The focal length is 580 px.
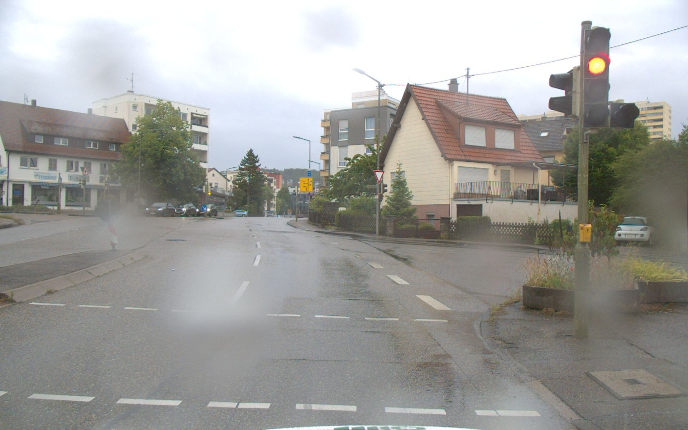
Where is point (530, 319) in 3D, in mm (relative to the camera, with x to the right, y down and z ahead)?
(2420, 1382, 7760)

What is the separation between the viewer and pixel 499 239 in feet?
92.9

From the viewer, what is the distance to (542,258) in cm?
903

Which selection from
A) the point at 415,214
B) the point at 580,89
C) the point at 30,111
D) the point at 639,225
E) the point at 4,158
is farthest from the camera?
the point at 30,111

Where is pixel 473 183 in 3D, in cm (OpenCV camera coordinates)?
(742, -160, 3463)

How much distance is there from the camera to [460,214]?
3344 centimetres

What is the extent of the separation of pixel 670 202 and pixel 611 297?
26.0m

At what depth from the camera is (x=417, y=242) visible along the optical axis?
27.2m

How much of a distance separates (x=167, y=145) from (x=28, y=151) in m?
16.1

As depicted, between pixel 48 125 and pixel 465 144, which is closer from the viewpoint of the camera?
pixel 465 144

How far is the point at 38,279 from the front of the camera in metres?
10.0

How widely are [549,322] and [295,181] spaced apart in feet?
187

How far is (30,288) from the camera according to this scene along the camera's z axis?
9136 millimetres

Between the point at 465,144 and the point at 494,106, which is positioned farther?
the point at 494,106

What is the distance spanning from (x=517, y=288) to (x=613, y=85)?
4.19 meters

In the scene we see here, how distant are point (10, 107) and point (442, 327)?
79783 millimetres

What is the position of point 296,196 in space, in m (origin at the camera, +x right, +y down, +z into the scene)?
(-4.78, -1.30, 52.33)

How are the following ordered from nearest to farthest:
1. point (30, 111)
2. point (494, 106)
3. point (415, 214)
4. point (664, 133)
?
1. point (664, 133)
2. point (415, 214)
3. point (494, 106)
4. point (30, 111)

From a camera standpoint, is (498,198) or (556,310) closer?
(556,310)

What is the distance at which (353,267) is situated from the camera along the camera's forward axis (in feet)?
49.7

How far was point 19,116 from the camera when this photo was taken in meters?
72.6

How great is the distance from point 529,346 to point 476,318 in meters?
1.99

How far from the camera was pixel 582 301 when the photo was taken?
265 inches
